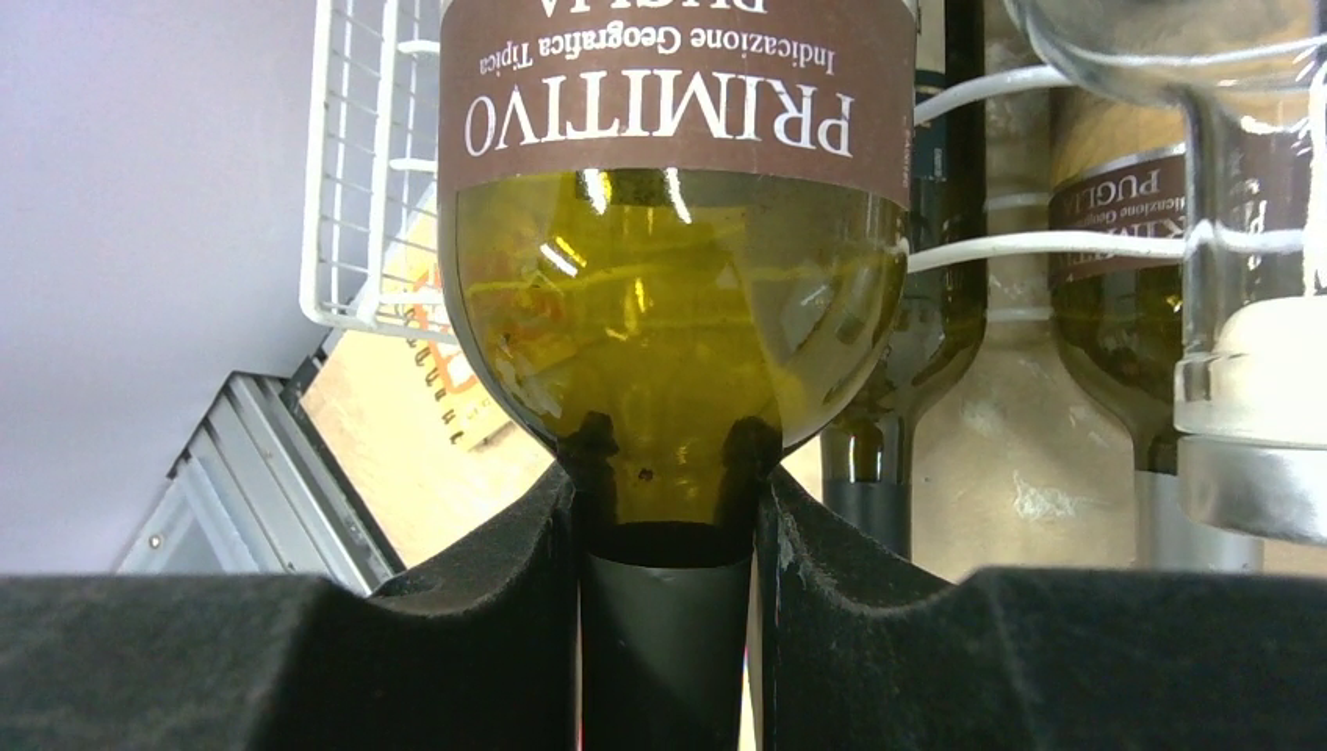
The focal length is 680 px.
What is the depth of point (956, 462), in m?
0.25
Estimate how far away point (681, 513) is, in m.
0.10
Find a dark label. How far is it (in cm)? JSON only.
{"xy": [758, 86], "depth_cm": 8.2}
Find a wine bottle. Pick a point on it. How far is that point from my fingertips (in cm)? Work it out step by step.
Where the fingertips would meet: at (668, 456), depth ≈ 15.0 cm
Wine bottle: at (675, 133), depth ≈ 8.1 cm
Forward = object depth − fingertip depth = 8.1 − 15.0 = -6.9 cm
Right of the fingertips ≈ 0.1 cm
Down from the fingertips ≈ -4.5 cm
Total distance = √(forward² + right² + down²) = √((-6.9)² + 0.1² + (-4.5)²) = 8.2 cm
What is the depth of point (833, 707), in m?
0.06
